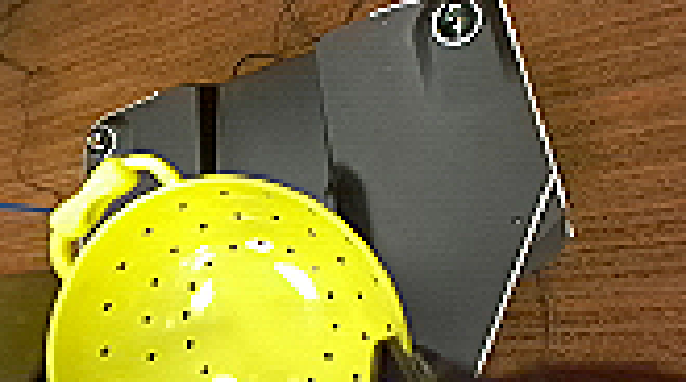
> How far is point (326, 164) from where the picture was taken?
49.1 centimeters
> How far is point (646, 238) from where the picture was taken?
55.5 centimeters
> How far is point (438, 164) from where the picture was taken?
41.3 centimeters
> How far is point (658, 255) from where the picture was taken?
54.2 centimeters
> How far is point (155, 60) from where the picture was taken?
89.1 centimeters
